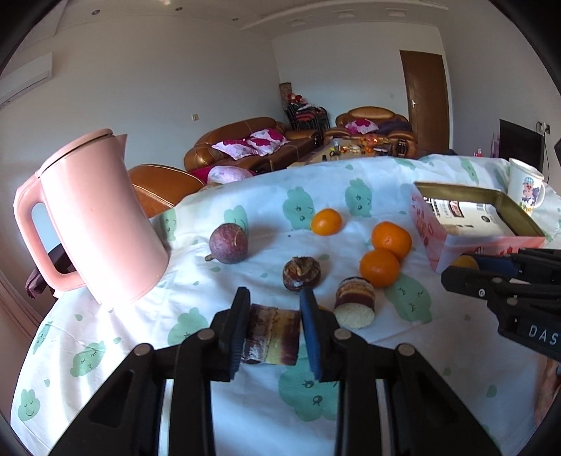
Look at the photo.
In this image, the depth of pixel (317, 323) is roughly 8.2 cm.
In this image, the depth of pixel (213, 150) is roughly 226.5 cm.
In this image, the depth of pixel (390, 150) is roughly 180.2 cm.
In this image, the depth of pixel (313, 415) is roughly 10.6 cm.
In this image, the depth of pixel (134, 325) is roughly 19.5 cm.
In this image, the depth of pixel (119, 194) is roughly 20.5 cm.
The 3D distance between pixel (134, 325) and pixel (317, 323) comes to 22.1 cm.
The picture puts pixel (276, 120) at a depth of 379.2 cm.
